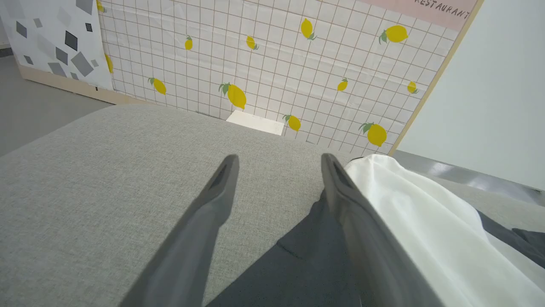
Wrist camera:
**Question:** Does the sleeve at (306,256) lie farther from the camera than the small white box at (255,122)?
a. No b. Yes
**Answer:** a

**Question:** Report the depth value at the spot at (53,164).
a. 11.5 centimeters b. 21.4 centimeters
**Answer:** b

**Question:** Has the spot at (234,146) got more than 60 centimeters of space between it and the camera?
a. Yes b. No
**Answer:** b

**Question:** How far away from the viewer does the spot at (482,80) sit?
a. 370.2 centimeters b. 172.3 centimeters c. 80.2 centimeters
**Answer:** c

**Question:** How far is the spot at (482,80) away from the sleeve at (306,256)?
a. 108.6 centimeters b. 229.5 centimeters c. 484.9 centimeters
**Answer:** a

